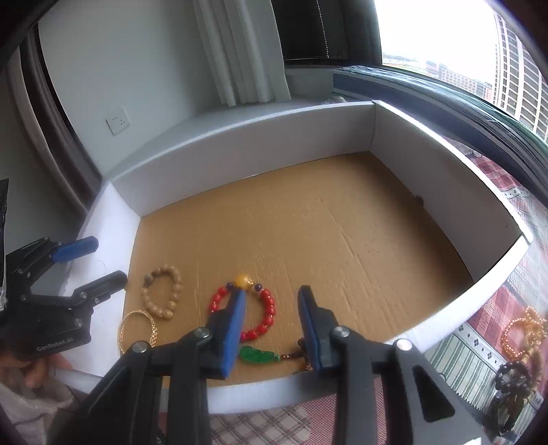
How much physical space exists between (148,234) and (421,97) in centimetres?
68.1

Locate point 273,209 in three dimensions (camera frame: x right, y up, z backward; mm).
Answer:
(4, 37, -285)

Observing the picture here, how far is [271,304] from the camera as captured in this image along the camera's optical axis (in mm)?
195

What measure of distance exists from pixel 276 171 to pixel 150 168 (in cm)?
20.3

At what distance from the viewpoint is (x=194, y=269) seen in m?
0.246

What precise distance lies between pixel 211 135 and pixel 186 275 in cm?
19.1

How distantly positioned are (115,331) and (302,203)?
309 mm

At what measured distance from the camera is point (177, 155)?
0.270 meters

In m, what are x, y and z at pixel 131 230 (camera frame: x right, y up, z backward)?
(-0.240, 0.010, -0.308)

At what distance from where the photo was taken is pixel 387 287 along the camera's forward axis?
0.186 m

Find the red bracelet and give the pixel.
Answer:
(269,308)

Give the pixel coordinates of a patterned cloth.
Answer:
(480, 335)

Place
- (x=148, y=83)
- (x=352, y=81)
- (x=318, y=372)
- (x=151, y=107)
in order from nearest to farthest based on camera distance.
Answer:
(x=318, y=372)
(x=352, y=81)
(x=148, y=83)
(x=151, y=107)

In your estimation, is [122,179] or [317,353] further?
[122,179]

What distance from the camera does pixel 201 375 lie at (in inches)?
2.38

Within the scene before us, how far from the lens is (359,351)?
66mm

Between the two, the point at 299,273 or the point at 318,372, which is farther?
the point at 299,273

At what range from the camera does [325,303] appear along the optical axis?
0.191m

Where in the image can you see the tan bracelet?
[163,291]

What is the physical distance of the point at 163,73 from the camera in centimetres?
58.6
